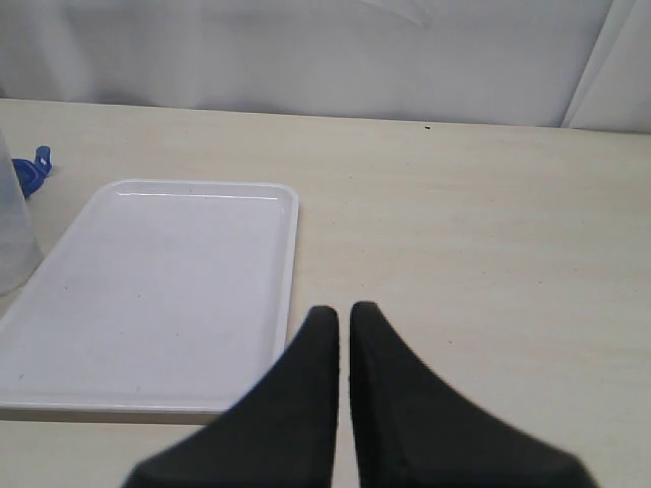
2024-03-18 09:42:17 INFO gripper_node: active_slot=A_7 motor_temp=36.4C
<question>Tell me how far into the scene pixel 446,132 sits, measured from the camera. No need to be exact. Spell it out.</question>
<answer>Sixty-six centimetres.</answer>
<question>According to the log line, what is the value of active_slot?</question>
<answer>A_7</answer>
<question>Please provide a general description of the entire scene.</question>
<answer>A light wooden tabletop holds an empty white tray on the left, with a translucent object at the left edge and a small blue item behind it. Two dark gripper fingers extend into view from the bottom, and a pale grey sheet-like backdrop hangs behind the table. The right side of the tabletop is clear.</answer>
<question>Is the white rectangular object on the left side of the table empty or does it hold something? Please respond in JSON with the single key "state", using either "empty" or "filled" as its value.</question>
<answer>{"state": "empty"}</answer>
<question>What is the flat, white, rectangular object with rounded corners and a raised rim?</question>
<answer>A tray</answer>
